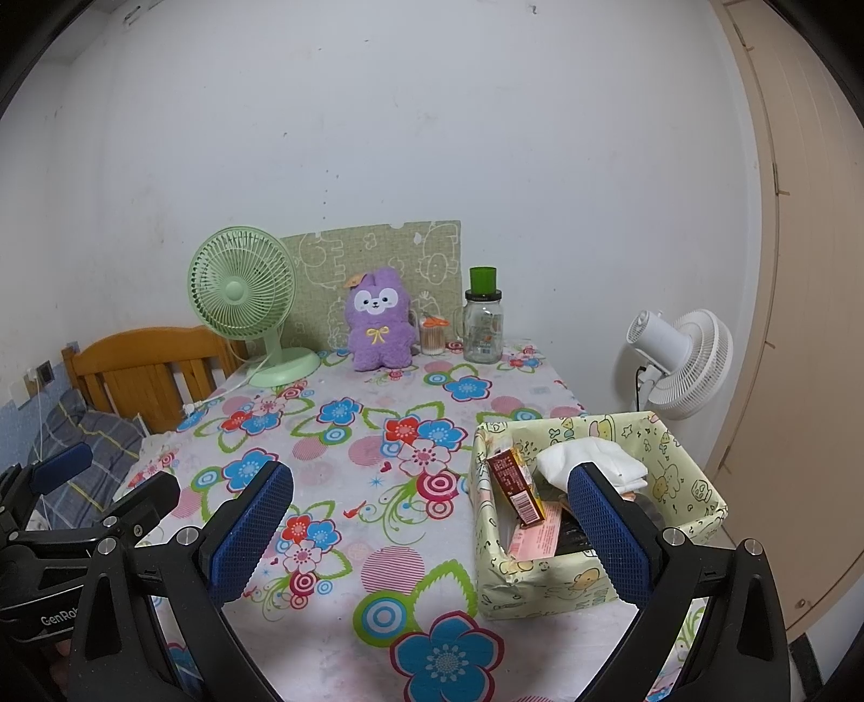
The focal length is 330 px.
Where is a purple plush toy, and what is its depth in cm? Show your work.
Location: (376, 305)
Endpoints: (346, 322), (407, 316)
Size in pixels = sqrt((407 - 346)^2 + (322 - 316)^2) = 61 px
True size ≈ 12.6 cm
Distance = focal length * true size / size in pixels = 330 * 12.6 / 61 = 68.2 cm
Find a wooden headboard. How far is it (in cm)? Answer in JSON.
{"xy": [151, 376], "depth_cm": 76.2}
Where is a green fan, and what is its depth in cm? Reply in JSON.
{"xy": [241, 271], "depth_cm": 49.3}
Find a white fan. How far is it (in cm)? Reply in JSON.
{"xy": [688, 354], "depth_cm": 60.6}
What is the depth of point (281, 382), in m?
0.630
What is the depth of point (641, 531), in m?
0.066
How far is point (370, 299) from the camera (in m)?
0.666
